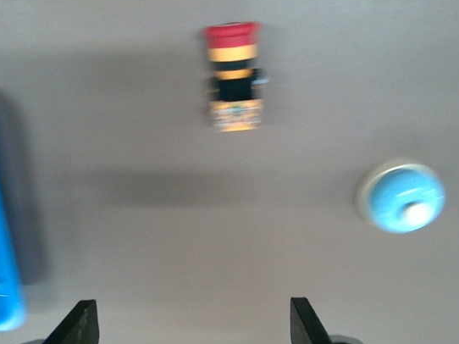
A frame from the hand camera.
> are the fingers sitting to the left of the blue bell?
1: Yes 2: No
1
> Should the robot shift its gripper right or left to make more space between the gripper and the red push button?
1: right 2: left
2
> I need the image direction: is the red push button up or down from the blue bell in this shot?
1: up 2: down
1
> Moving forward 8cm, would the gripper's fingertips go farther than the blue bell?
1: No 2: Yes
1
